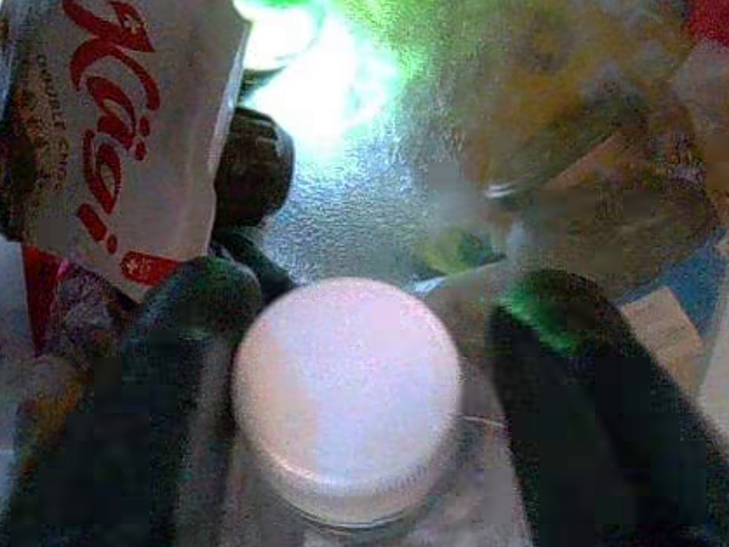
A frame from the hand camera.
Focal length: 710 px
The spot at pixel column 401, row 385 sits 8.7 centimeters from the camera.
Along the camera's viewing axis, the spot at pixel column 294, row 425 is 8.4 centimeters out.
Measured from the camera, the closer of the spot at pixel column 423, row 446 and the spot at pixel column 115, row 267 is the spot at pixel column 423, row 446.
The camera sees the spot at pixel column 575, row 326 at a depth of 8.7 centimeters.
From where the picture was taken, the spot at pixel column 200, row 399 is about 7.4 centimeters away.
